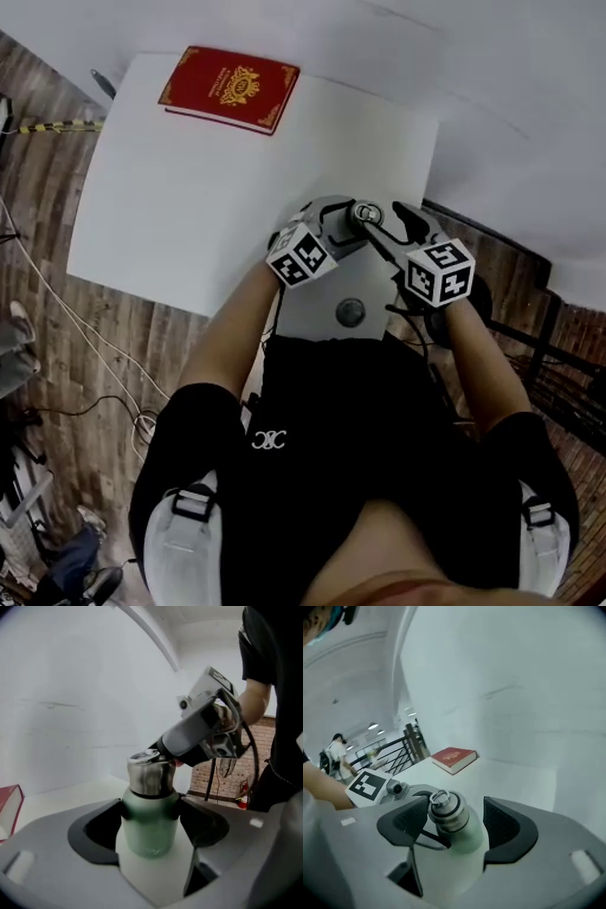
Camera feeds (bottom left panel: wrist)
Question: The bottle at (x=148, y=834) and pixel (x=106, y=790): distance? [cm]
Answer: 23.3cm.

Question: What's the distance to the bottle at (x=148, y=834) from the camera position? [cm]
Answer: 9.2cm.

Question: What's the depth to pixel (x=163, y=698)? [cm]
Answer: 72.3cm.

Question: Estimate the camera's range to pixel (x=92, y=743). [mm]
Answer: 308mm.

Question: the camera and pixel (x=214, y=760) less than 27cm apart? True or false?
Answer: False.

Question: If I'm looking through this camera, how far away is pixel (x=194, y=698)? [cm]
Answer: 12.8cm.

